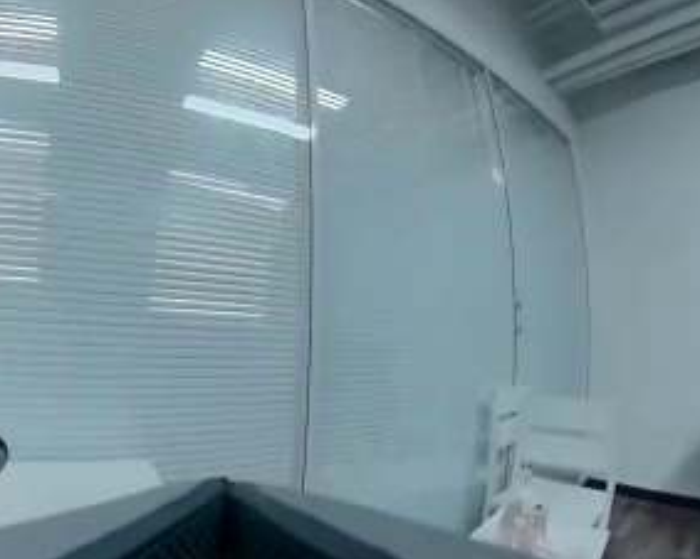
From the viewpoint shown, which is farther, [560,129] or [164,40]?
[560,129]

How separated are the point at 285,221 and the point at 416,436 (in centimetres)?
79.6

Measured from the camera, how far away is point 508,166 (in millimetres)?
1717

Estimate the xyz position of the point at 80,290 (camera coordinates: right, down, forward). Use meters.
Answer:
(-0.533, 0.017, 0.620)

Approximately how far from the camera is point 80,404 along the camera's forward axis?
594 millimetres

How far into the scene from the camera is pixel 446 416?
4.204 feet

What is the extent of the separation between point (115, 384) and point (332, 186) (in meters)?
0.761

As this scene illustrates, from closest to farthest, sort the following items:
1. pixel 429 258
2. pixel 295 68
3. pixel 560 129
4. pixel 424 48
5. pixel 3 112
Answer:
pixel 3 112, pixel 295 68, pixel 429 258, pixel 424 48, pixel 560 129

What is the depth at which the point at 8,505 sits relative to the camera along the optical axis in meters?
0.397

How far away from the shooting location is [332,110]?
1.091 m

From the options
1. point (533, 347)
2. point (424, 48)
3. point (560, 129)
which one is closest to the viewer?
point (424, 48)

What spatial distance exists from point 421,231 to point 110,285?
96.1 cm

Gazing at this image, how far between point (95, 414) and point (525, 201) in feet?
6.217

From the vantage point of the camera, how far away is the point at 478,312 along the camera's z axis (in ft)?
4.704

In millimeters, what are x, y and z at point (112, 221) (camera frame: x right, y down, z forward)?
(-488, -131, 675)

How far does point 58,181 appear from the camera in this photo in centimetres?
60.7

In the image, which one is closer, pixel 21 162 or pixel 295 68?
pixel 21 162

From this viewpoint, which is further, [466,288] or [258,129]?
[466,288]

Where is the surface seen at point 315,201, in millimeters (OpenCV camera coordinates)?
(-89, -211, 1008)

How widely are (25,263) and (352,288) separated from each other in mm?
810

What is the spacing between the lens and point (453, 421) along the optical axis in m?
1.306

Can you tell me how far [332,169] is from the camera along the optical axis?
1062 millimetres

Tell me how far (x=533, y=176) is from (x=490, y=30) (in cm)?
80.6
